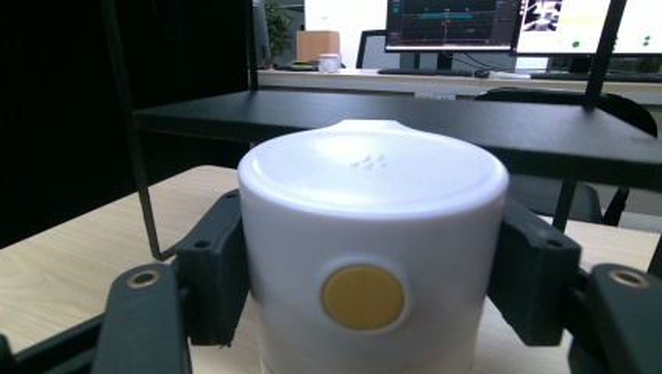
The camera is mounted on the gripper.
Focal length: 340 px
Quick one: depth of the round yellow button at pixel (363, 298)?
about 6.4 cm

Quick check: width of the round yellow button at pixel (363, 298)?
about 1.5 cm

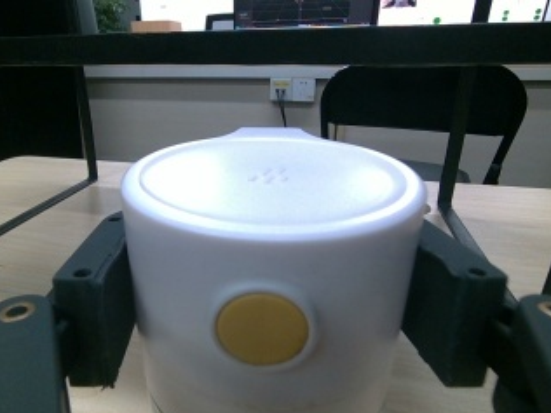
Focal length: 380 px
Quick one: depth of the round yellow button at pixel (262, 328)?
about 6.6 cm

